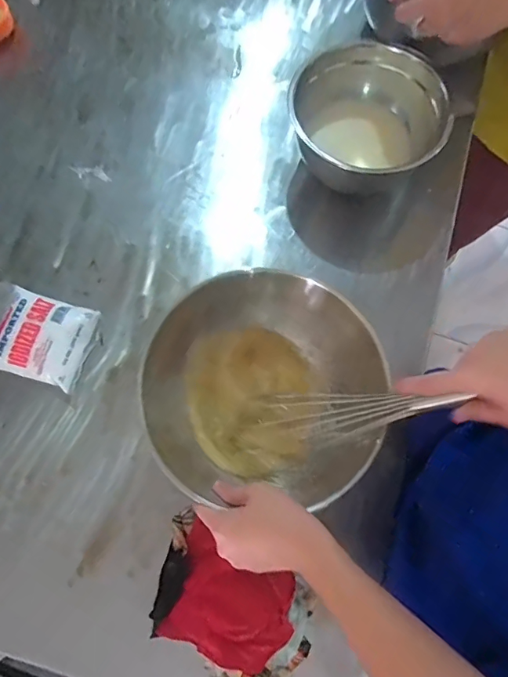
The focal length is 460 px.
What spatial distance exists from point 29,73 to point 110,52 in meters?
0.12

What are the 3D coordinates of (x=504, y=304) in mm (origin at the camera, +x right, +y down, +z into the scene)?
(721, -98, 1330)

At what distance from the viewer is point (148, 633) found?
0.48m

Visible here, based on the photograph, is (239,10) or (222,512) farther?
(239,10)

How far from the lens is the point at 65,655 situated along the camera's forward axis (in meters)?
0.45

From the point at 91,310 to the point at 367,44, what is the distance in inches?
18.50

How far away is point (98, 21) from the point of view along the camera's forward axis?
68.0 centimetres

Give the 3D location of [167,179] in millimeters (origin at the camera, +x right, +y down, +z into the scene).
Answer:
(-117, -216, 625)

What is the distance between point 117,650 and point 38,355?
1.046 feet

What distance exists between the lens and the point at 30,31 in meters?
0.69

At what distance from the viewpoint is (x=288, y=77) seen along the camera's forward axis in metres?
0.68

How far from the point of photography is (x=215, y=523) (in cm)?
40.6

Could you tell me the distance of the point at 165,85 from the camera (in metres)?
0.67

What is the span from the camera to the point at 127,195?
0.61m

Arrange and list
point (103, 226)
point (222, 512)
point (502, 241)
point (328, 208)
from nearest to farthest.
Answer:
point (222, 512), point (103, 226), point (328, 208), point (502, 241)

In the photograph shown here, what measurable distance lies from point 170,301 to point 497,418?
382 millimetres

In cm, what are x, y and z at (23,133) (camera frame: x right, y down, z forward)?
(-32.7, -29.1, 65.7)

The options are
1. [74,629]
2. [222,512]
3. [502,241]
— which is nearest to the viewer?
[222,512]

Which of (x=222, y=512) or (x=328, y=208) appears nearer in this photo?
(x=222, y=512)

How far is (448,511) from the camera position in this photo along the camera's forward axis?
420 millimetres

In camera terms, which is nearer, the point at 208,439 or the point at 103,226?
the point at 208,439

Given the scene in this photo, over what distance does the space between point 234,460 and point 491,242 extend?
1.21 m

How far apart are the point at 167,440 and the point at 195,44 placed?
1.911 ft
